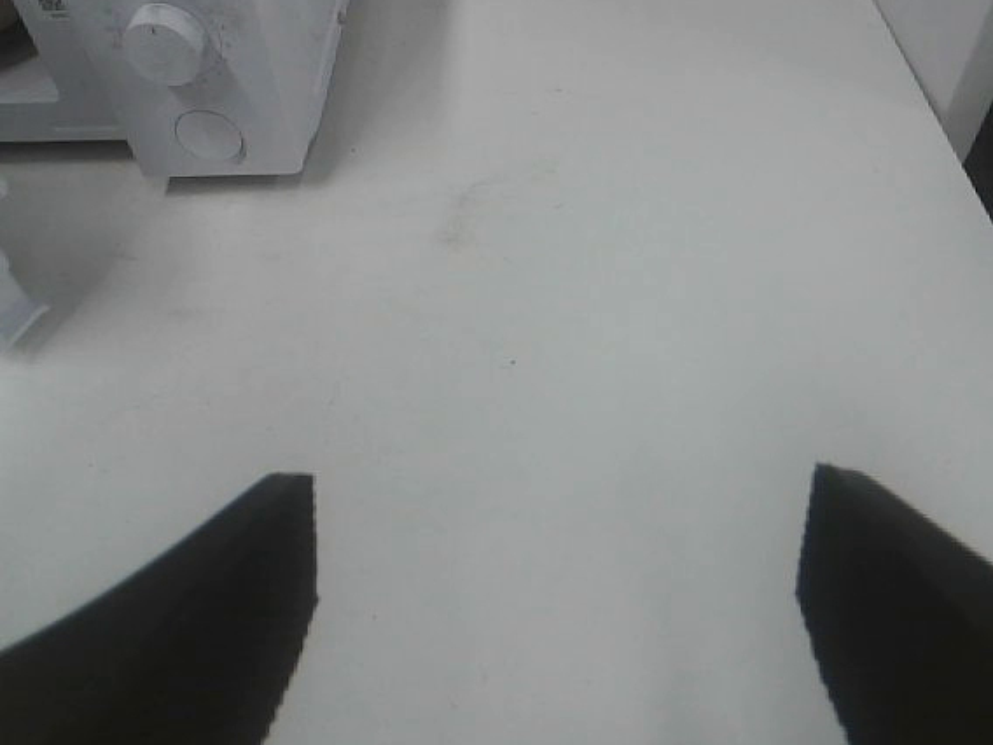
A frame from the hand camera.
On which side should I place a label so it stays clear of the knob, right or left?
right

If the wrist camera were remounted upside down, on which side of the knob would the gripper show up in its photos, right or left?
left

